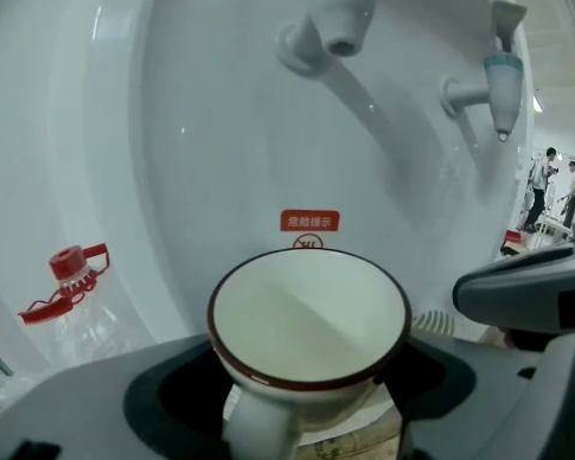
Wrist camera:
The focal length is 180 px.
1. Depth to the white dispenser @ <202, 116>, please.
6.7 centimetres
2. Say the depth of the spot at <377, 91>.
7.3 centimetres
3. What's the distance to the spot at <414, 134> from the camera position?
8.3 centimetres
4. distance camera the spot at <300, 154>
7.9 centimetres
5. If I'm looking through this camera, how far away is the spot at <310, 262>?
10.3 centimetres
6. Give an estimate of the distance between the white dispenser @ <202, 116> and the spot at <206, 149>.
1.5 centimetres
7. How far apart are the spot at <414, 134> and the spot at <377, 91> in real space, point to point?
3.3 centimetres
